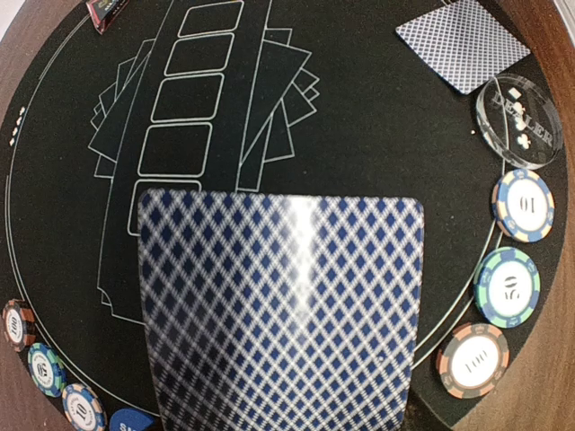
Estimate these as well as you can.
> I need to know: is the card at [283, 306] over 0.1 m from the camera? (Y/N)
N
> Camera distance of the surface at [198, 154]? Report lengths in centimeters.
Around 16.1 cm.
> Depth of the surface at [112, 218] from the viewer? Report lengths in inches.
6.4 in.
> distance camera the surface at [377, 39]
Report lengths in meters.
It's about 0.159 m away.
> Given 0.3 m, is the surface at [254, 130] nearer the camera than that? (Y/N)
Y
